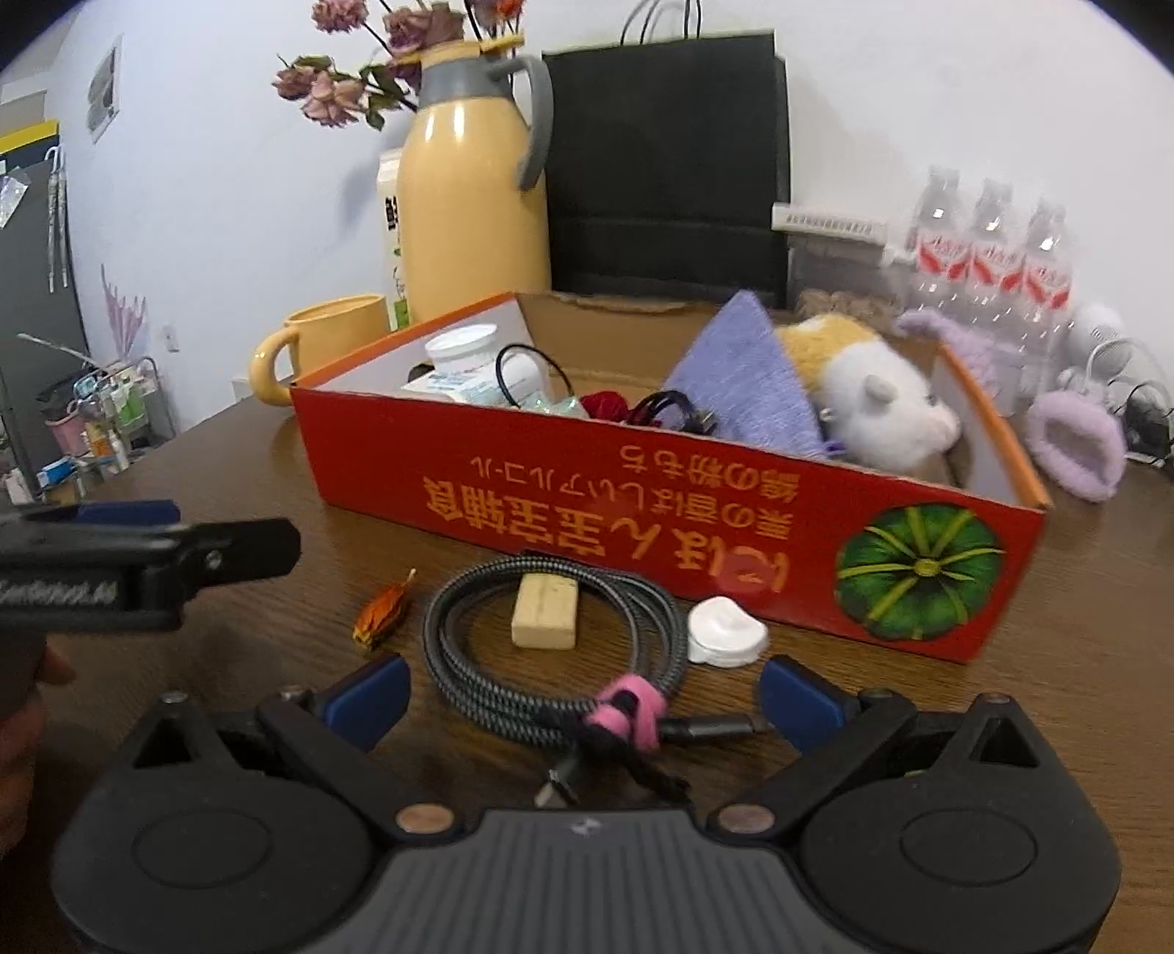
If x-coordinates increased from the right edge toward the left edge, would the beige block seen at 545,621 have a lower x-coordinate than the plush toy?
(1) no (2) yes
1
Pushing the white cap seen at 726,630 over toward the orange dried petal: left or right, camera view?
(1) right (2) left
2
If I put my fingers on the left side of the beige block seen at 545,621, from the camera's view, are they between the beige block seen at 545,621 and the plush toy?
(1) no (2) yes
1
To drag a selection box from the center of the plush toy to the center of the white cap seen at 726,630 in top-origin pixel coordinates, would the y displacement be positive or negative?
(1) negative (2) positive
2
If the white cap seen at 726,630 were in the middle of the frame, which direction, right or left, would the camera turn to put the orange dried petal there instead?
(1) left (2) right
1
